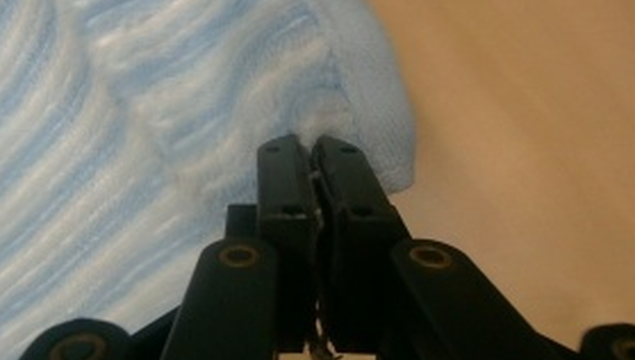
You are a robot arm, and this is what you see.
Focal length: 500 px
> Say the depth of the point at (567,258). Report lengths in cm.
24.4 cm or so.
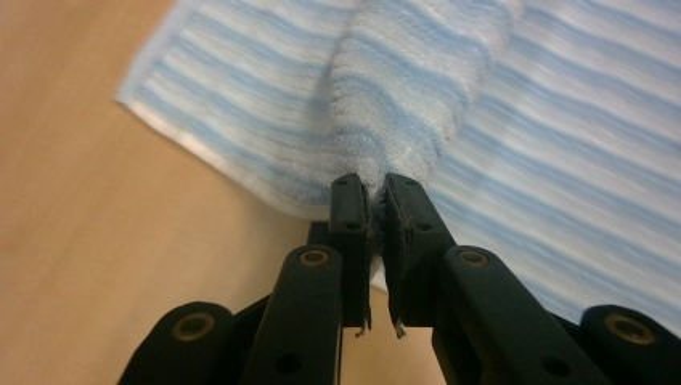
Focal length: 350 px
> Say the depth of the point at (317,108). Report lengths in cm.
19.2 cm or so.
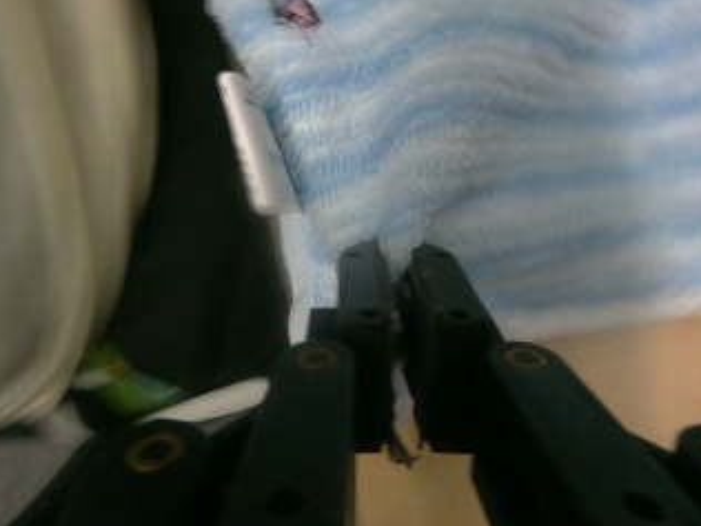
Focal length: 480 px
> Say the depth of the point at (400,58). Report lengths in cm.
16.0 cm or so.
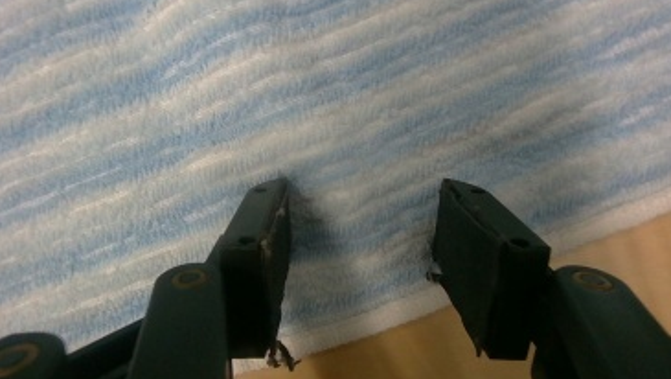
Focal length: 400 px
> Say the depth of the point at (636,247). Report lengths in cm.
11.5 cm or so.
